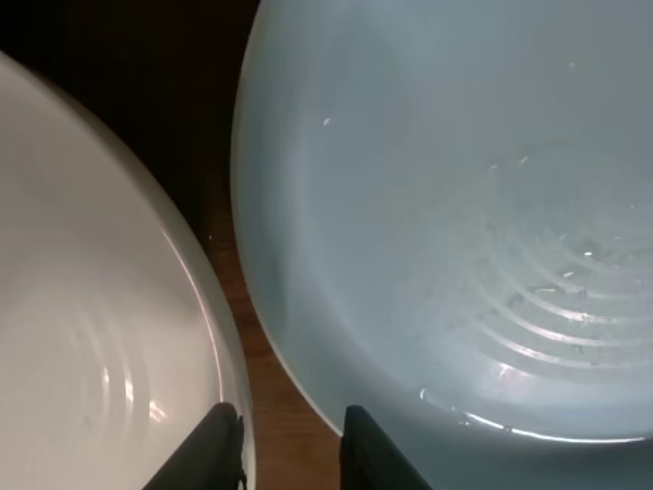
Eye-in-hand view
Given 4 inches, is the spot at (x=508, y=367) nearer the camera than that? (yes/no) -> no
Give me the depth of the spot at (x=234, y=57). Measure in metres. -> approx. 0.122 metres
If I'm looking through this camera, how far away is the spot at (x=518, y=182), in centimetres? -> approx. 12.8 centimetres
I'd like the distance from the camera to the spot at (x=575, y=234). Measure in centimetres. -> approx. 13.2 centimetres
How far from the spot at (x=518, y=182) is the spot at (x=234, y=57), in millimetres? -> approx. 79 millimetres
